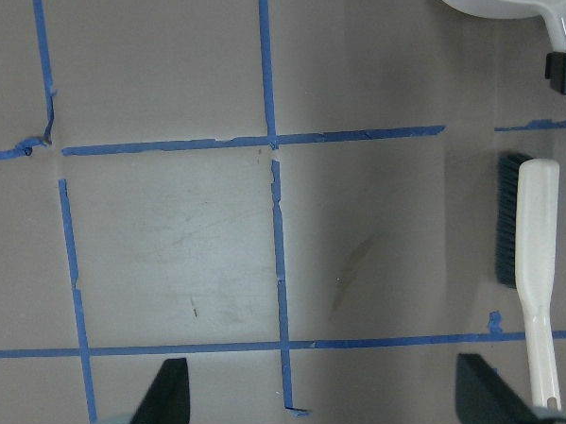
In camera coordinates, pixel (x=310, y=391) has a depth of 52.1 centimeters.
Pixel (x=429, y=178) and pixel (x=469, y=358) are 36.2 centimeters apart.
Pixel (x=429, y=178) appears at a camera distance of 47.6 centimeters.
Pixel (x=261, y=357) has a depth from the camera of 51.7 centimeters.
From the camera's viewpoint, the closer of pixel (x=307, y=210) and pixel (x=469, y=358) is pixel (x=469, y=358).
